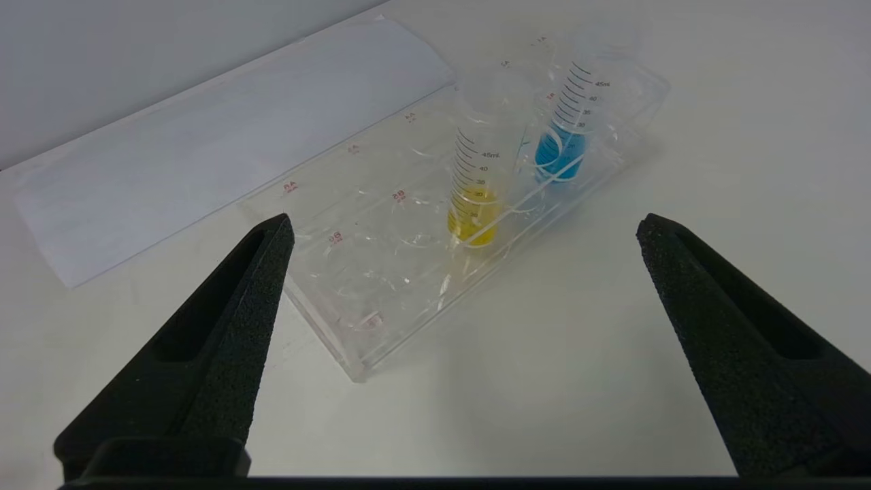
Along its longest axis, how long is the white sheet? 30.6 centimetres.
